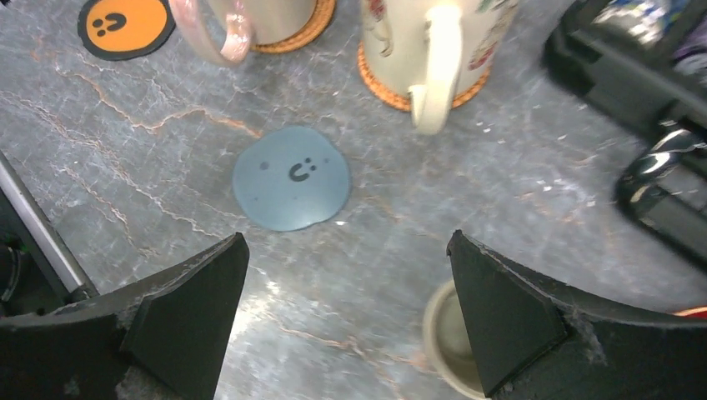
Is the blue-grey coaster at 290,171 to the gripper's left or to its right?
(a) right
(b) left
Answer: b
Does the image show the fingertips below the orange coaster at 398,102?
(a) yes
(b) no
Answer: a
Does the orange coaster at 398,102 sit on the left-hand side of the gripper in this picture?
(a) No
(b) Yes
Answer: a
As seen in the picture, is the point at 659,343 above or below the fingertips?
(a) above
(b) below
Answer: b
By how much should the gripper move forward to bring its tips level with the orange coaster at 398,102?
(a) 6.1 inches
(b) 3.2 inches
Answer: a
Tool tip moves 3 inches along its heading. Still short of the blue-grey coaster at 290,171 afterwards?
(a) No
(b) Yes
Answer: b
